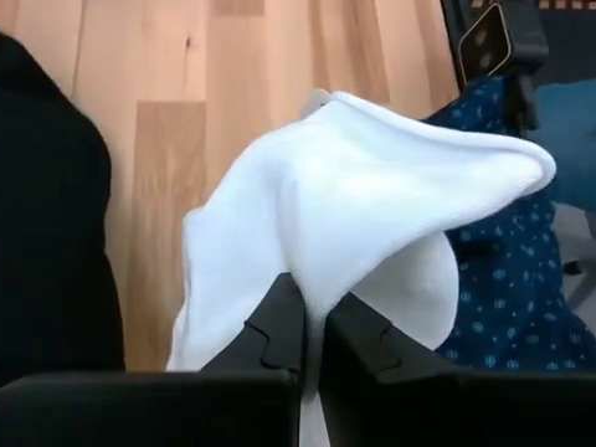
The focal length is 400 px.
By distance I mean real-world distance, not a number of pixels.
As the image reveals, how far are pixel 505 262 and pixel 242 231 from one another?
0.139m

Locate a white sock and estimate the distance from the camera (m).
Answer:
[361, 212], 0.102 m

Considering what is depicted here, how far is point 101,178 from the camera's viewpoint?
22.5 centimetres

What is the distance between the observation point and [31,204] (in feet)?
0.588

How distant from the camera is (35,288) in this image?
15.9 centimetres

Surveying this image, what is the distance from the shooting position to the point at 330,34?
0.311 metres

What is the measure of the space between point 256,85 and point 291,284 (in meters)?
0.224

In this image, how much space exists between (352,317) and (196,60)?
262 millimetres

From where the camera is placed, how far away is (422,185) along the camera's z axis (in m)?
0.108

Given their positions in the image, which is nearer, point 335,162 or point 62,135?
point 335,162

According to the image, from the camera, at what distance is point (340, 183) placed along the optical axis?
0.370ft

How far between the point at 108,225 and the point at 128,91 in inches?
3.83

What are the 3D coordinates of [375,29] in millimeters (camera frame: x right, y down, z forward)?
(60, -152, 320)

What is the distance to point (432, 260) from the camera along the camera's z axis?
12.0 cm

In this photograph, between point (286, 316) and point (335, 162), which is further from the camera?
point (335, 162)

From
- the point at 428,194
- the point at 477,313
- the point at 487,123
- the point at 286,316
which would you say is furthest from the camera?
the point at 487,123

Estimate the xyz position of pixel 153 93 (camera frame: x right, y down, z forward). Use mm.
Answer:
(-101, -91, 274)

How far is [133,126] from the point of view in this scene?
0.264 m
